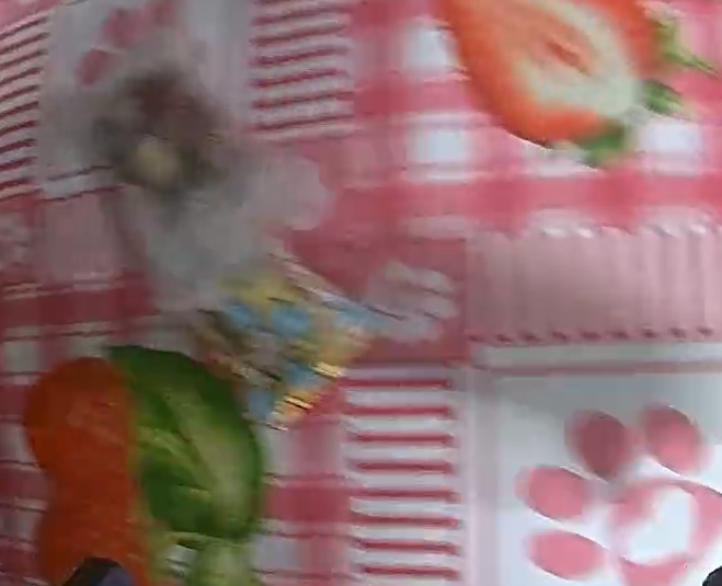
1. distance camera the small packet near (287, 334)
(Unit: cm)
12 cm
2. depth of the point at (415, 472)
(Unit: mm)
114 mm
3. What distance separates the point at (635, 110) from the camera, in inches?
4 in
